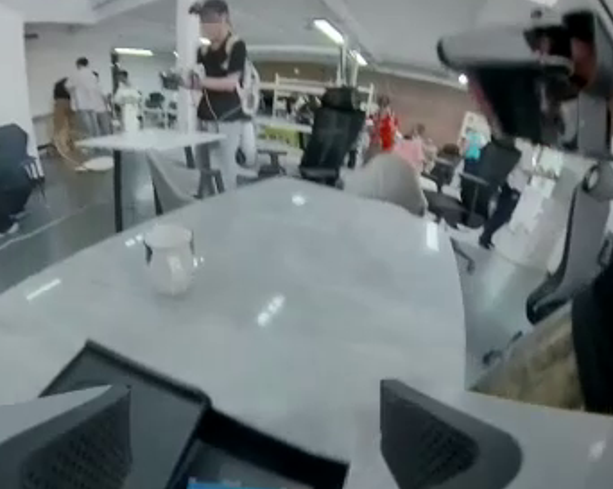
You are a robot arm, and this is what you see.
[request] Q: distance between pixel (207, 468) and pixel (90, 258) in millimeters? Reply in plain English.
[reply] I'd say 430 millimetres.
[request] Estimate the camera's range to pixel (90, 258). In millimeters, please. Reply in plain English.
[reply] Looks like 413 millimetres.
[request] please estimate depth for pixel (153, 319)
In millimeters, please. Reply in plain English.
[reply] About 339 millimetres.
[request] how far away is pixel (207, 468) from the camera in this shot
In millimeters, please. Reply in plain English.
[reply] Roughly 201 millimetres from the viewpoint.
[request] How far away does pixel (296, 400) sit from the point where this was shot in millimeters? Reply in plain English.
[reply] The camera is 289 millimetres from pixel (296, 400).
